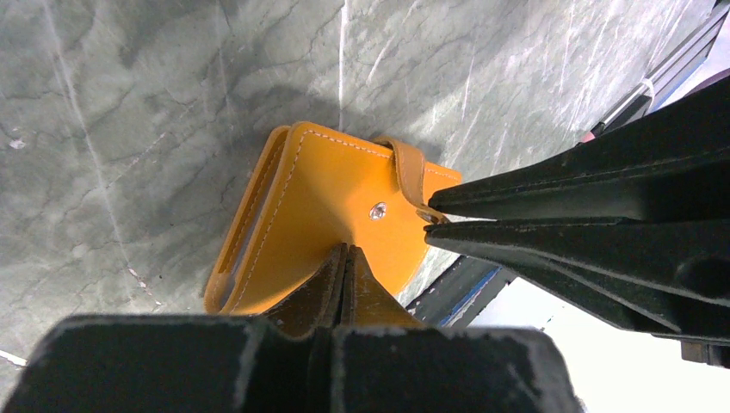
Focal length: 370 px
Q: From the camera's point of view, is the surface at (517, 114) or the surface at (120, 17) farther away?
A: The surface at (517, 114)
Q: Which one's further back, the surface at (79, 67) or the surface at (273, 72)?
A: The surface at (273, 72)
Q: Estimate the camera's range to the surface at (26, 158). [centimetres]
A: 8.4cm
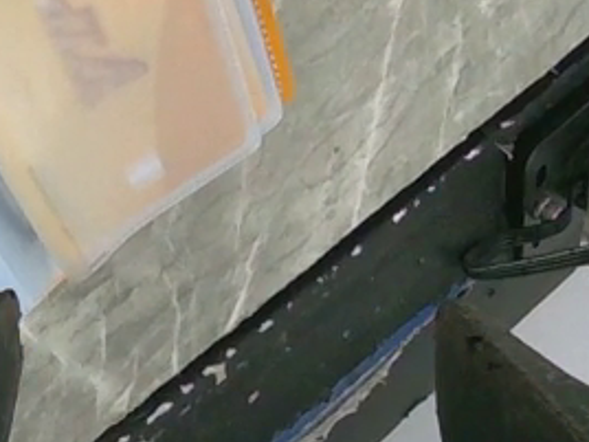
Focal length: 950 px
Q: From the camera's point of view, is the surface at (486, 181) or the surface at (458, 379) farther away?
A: The surface at (486, 181)
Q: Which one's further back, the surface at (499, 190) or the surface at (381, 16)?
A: The surface at (499, 190)
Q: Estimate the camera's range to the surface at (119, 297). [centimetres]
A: 25.0cm
